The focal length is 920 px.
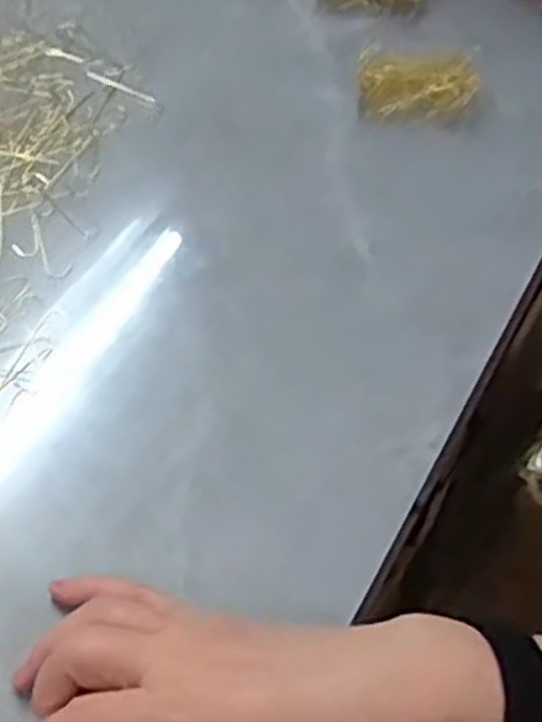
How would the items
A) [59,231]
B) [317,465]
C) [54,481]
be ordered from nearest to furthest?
[54,481] → [317,465] → [59,231]

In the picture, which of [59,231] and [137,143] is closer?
[59,231]

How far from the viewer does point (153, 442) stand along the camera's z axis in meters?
0.45

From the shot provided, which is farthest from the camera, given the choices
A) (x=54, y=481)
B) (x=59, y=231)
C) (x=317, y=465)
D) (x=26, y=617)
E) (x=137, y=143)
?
(x=137, y=143)

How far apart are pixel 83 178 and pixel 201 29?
0.565ft

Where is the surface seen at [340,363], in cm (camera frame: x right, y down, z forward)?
(3.5, 0.2, 50.7)

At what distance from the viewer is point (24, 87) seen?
597 millimetres

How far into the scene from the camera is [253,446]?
18.32 inches

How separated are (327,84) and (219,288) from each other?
7.75 inches

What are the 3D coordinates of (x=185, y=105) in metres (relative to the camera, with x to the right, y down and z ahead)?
(-0.058, -0.165, 0.612)

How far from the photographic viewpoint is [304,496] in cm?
45.2

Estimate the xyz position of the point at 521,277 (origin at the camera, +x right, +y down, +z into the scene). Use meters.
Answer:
(0.136, -0.045, 0.549)

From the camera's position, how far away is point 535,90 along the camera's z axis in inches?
25.09

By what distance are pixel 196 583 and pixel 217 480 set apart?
0.193 ft

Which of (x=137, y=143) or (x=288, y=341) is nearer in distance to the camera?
(x=288, y=341)

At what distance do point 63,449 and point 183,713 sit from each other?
0.16 meters

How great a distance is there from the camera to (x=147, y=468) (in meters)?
0.44

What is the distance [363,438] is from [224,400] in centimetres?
7.3

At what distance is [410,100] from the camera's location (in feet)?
2.03

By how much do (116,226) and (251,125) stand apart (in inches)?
5.01

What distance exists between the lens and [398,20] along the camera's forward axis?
0.67 metres

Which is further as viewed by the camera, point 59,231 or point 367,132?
point 367,132

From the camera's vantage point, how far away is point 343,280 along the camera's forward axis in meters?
0.54
